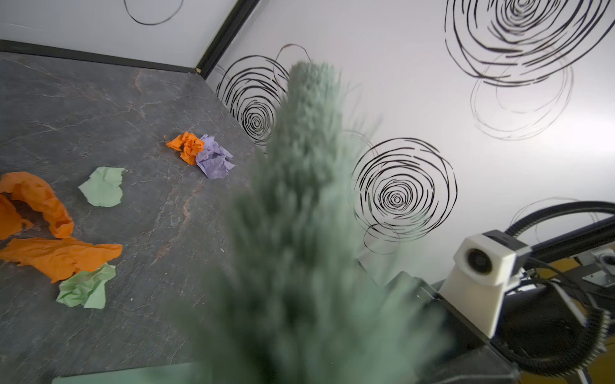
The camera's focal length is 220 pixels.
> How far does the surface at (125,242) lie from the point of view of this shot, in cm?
approx. 28.2 centimeters
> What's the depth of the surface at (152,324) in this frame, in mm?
approx. 261 millimeters
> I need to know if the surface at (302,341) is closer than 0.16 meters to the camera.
yes
